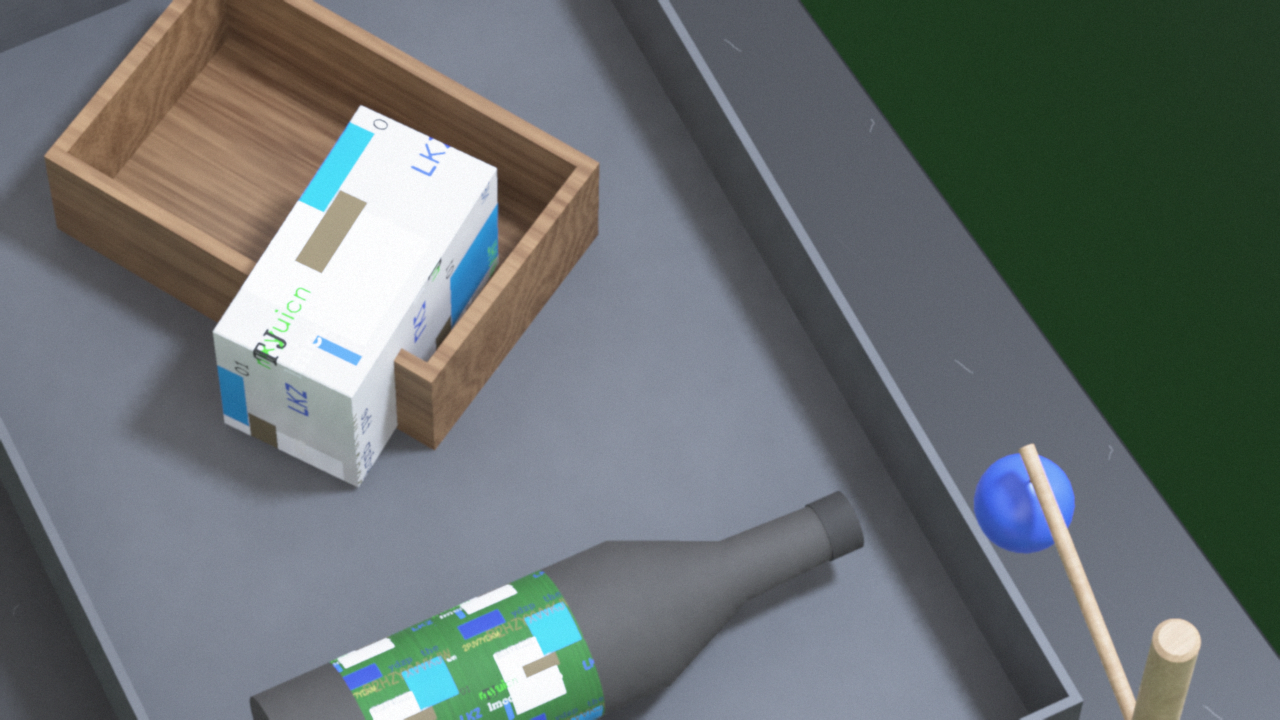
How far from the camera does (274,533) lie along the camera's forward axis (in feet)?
7.716

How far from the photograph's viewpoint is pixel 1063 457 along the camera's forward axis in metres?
2.383

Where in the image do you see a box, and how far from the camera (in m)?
(356, 293), 2.305 m

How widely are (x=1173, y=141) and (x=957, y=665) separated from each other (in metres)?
0.510

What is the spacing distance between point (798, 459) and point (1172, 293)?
0.525 m

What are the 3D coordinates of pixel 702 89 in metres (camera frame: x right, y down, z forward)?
(0.031, -0.136, 2.408)

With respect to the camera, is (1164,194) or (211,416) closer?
(211,416)

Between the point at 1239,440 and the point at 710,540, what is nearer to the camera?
the point at 710,540

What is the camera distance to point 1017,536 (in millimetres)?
1889

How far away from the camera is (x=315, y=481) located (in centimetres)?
236.6

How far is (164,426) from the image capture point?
7.806 feet

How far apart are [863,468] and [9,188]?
460 mm

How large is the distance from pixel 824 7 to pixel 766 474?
827 millimetres

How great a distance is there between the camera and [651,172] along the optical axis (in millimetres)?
2454

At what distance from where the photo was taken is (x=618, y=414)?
238.7cm

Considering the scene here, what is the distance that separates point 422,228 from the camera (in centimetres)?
232.3

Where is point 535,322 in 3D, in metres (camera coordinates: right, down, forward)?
(-0.053, -0.019, 2.411)

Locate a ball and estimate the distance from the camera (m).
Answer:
[1019, 505], 1.884 m

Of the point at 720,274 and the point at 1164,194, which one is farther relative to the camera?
the point at 1164,194
